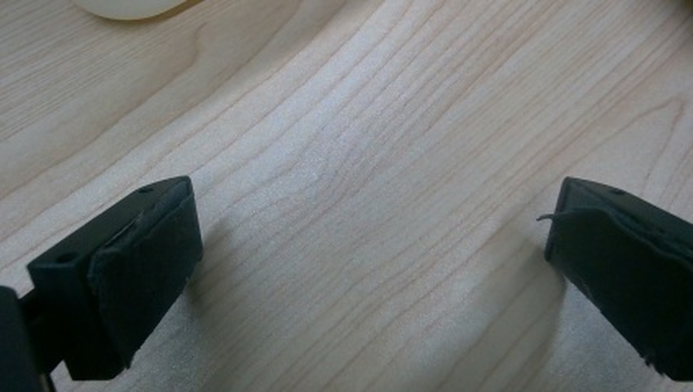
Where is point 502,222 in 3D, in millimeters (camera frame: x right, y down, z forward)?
(44, 7, 99)

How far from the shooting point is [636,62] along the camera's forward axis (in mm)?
122

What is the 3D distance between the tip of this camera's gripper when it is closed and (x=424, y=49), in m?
0.057

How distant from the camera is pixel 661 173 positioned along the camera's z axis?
4.15 inches

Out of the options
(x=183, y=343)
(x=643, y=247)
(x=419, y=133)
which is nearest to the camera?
(x=643, y=247)

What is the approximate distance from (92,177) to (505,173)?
4.83 inches

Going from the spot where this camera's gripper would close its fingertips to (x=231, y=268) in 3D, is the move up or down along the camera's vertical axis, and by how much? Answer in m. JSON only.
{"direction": "down", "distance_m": 0.017}

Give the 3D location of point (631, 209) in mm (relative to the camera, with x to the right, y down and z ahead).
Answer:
(55, 3, 68)

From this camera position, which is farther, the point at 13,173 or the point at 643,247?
the point at 13,173

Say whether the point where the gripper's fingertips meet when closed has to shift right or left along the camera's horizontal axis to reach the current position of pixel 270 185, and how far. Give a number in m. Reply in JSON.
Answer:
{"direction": "left", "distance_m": 0.032}

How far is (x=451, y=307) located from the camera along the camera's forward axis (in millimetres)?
91

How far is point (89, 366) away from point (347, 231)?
0.062 m

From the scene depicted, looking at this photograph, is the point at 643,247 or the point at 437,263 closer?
the point at 643,247

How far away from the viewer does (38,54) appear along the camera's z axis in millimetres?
122

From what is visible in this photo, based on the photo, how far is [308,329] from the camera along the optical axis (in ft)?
0.291

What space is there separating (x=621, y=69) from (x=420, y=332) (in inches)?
4.45

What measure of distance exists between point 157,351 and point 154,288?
0.030 metres

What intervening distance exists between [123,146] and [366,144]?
0.075 m

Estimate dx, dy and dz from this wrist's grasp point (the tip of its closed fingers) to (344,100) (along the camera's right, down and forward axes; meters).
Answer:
(-0.011, -0.033, 0.004)

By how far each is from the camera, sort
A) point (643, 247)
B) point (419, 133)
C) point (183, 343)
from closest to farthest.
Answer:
1. point (643, 247)
2. point (183, 343)
3. point (419, 133)

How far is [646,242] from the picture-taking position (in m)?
0.061

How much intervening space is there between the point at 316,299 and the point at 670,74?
13.9 centimetres

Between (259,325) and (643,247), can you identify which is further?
(259,325)

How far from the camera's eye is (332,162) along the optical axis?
106mm

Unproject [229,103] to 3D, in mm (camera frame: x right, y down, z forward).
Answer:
(-38, -30, 114)

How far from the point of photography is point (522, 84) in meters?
0.118

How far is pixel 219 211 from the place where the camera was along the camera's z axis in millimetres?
100
